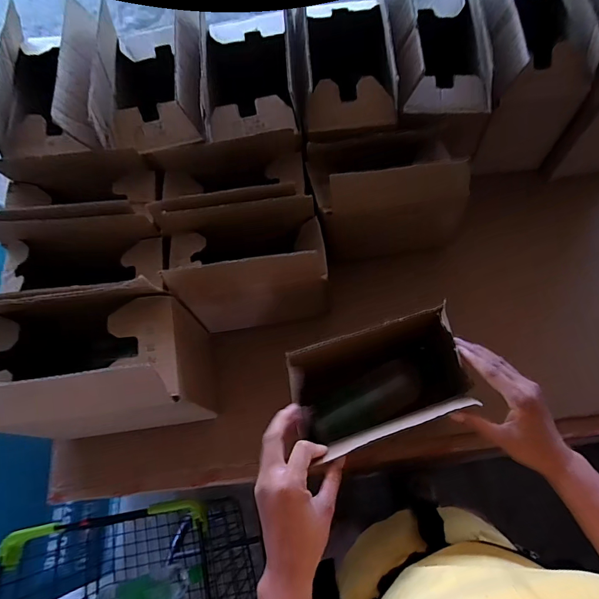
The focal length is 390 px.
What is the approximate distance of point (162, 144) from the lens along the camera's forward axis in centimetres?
58.7

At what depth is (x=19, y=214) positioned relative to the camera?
52.8 cm

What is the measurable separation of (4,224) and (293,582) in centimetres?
52.6

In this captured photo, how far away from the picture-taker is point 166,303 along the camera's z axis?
1.616ft

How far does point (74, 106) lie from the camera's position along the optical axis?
1.864 ft

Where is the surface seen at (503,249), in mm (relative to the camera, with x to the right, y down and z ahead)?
(514, -118, 949)

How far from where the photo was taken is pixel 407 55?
55.6 centimetres

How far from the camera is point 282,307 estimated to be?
0.580 meters

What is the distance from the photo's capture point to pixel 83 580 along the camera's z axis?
0.745 m

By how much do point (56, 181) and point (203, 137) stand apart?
0.206 metres

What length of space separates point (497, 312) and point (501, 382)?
0.885 meters

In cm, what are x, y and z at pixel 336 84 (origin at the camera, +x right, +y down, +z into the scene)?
(5.7, -29.0, 57.3)

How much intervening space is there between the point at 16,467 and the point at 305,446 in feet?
2.679

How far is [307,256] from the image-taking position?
0.478 meters

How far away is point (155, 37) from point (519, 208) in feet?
2.393

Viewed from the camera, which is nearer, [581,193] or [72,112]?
[72,112]

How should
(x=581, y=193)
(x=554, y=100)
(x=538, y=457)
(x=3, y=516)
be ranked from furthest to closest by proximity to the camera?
1. (x=3, y=516)
2. (x=581, y=193)
3. (x=554, y=100)
4. (x=538, y=457)

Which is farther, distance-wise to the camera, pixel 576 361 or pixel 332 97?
pixel 576 361

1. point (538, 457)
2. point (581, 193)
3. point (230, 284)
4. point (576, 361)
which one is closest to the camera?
point (538, 457)

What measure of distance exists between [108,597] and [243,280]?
29.46 inches

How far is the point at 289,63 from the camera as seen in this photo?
1.794ft

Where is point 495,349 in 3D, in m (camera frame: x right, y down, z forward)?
(0.628, 0.164, 1.175)
